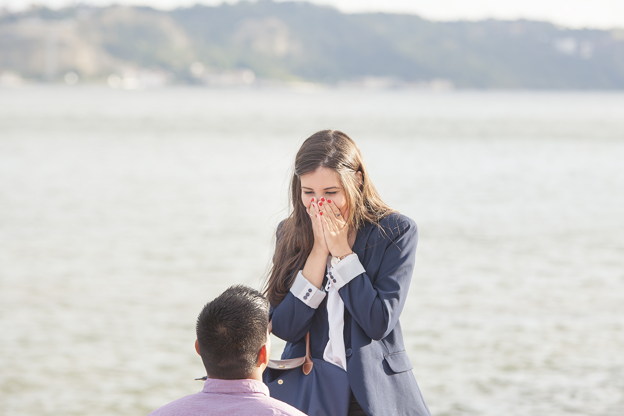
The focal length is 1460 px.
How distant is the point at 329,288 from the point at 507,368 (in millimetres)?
12268

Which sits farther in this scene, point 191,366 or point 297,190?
point 191,366

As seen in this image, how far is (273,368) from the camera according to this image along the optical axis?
5.98 metres

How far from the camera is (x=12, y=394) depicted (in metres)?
15.8

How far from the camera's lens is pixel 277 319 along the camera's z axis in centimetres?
591

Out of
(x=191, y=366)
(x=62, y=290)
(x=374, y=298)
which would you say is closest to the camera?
(x=374, y=298)

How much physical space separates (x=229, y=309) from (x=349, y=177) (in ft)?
5.00

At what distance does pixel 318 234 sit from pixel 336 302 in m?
0.29

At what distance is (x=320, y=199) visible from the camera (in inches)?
235

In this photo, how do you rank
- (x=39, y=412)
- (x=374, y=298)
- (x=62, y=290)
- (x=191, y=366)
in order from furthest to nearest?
1. (x=62, y=290)
2. (x=191, y=366)
3. (x=39, y=412)
4. (x=374, y=298)

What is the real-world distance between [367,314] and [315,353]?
414mm

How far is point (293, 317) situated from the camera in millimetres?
5898

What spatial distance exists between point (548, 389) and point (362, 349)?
1089 centimetres

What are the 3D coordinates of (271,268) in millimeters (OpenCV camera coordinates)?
(-178, 266, 6442)

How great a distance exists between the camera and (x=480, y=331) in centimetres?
2057

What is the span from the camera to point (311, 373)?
588cm

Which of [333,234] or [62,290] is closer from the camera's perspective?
[333,234]

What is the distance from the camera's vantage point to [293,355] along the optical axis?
238 inches

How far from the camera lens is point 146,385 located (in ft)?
54.0

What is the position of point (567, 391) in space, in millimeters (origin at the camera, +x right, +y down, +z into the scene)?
(2832, 2032, 16143)

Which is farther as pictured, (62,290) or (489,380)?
(62,290)

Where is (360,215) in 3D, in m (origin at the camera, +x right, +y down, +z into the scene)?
(0.20, 0.03, 6.07)

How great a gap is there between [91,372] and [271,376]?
11.5m
